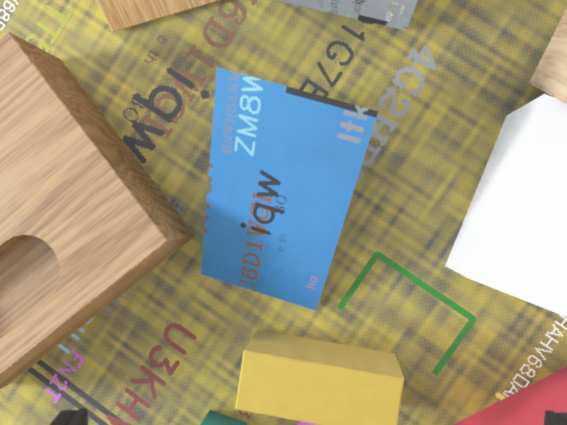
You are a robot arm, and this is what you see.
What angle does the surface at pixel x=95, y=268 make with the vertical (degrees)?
90°

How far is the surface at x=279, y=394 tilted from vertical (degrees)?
90°

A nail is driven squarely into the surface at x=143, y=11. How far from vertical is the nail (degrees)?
47°

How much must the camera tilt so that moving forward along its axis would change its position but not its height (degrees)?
84°

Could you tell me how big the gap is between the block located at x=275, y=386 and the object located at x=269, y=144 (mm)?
16 millimetres

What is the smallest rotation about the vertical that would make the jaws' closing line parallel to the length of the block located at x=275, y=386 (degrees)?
8°

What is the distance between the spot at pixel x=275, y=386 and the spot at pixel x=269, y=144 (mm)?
115 millimetres

